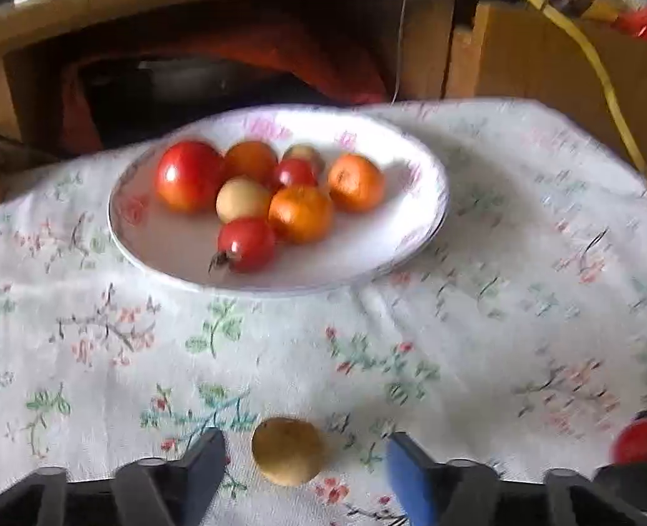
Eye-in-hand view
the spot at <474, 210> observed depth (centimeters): 29
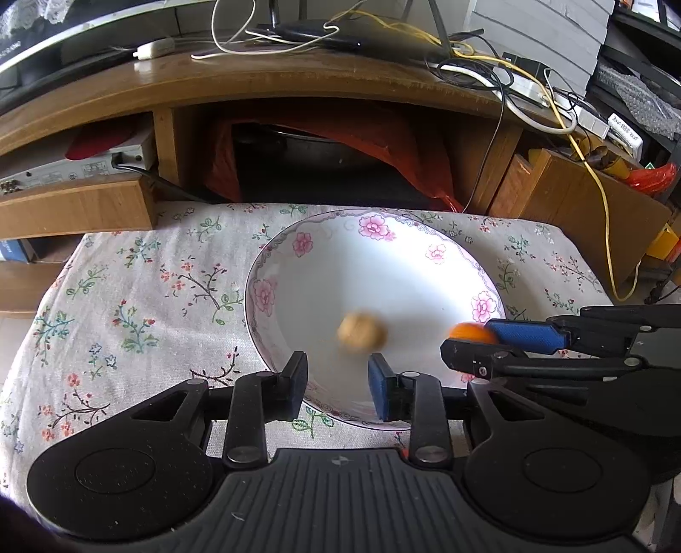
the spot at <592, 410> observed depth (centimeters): 7
